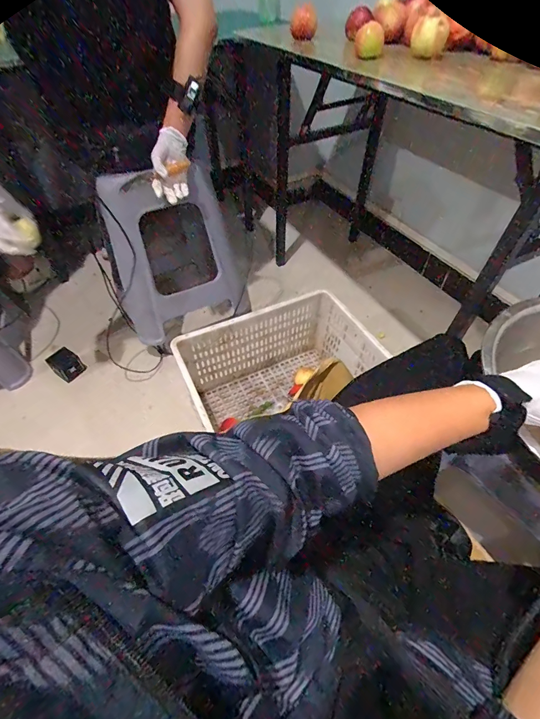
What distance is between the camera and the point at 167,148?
778 mm

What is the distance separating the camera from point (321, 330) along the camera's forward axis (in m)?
1.059

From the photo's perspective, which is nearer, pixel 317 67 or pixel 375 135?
pixel 317 67

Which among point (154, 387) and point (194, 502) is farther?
point (154, 387)

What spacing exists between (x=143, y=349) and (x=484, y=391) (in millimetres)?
1000

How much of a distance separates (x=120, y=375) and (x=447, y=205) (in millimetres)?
1321

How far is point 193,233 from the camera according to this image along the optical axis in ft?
3.175

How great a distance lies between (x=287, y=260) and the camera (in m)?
1.469

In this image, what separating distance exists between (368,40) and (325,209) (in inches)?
30.71

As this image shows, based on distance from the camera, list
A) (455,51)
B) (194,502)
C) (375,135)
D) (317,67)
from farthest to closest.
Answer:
(375,135), (317,67), (455,51), (194,502)

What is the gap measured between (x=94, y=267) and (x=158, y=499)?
4.383ft

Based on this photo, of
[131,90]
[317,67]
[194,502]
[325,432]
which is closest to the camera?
[194,502]

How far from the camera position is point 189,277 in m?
1.045

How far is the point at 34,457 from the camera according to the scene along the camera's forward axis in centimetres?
19.2

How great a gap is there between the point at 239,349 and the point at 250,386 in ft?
0.543

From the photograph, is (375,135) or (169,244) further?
(375,135)

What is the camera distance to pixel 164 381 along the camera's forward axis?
1.119m

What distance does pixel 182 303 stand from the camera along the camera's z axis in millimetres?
1083

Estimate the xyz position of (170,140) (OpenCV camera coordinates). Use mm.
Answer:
(-226, -497, 779)

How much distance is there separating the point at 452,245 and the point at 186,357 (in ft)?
3.637

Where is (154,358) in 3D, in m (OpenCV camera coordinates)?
(-0.374, -0.005, 1.116)

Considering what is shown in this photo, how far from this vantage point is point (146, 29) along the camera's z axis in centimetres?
66.6

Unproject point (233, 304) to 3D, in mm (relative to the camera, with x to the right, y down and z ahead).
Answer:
(-127, -193, 1203)
